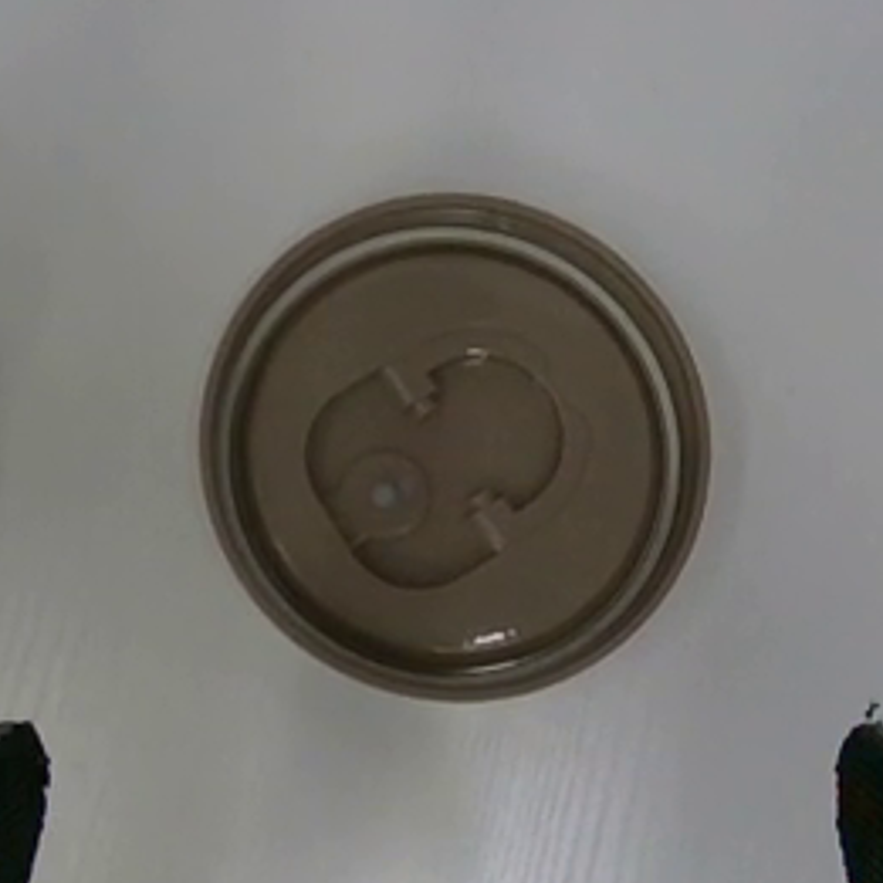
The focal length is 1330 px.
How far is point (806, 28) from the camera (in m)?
0.337
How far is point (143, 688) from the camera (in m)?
0.302
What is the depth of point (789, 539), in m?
0.325
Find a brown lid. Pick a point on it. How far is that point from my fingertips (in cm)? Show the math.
Where the fingertips would meet: pixel (430, 753), depth ≈ 14.9 cm
Brown lid: pixel (451, 434), depth ≈ 30.8 cm
Forward = object depth − fingertip depth = 30.8 − 14.9 = 15.9 cm
Right of the fingertips ≈ 0.1 cm
Down from the fingertips ≈ -5.2 cm
Straight-line distance = √(forward² + right² + down²) = √(15.9² + 0.1² + (-5.2)²) = 16.7 cm
